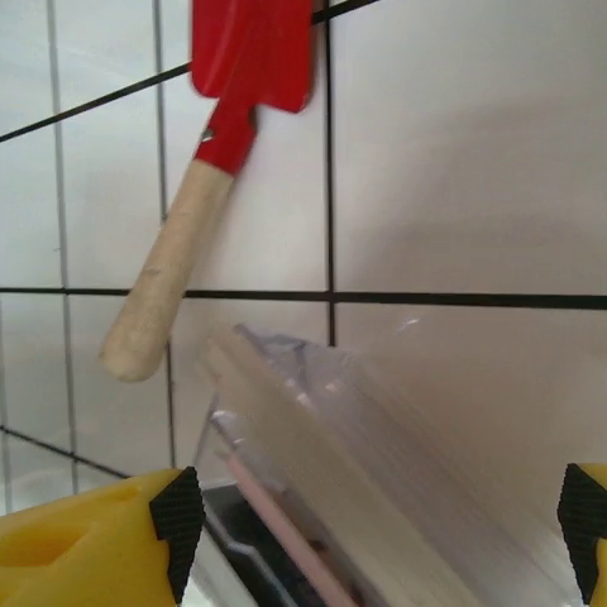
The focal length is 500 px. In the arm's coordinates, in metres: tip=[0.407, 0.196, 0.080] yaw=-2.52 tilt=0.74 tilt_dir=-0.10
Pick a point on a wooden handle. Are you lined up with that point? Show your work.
Wooden handle: at (137, 338)
Spot straight below the gripper: (505, 421)
Offset right in the image ~ -0.126 m
Offset up in the image ~ 0.025 m
Image right, in the arm's axes = (cos(yaw), sin(yaw)) = (cos(-2.52), sin(-2.52)) = (-0.813, -0.582)
Image up, in the arm's axes = (-sin(yaw), cos(yaw)) = (0.582, -0.813)
Move = offset right * image right + offset up * image up = -0.126 * (-0.813, -0.582) + 0.025 * (0.582, -0.813) = (0.117, 0.053) m
Target = tip + move = (0.407, 0.196) + (0.117, 0.053) = (0.524, 0.249) m
Length of the move = sqrt(0.117**2 + 0.053**2) = 0.128 m
Lined up (within 0.02 m)? 0.128 >= 0.02, so no
